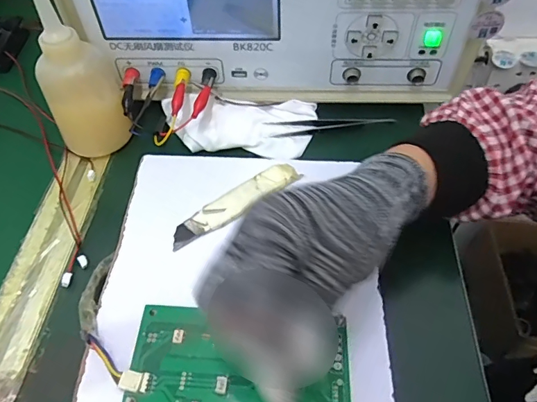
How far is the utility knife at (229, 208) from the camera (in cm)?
35.2
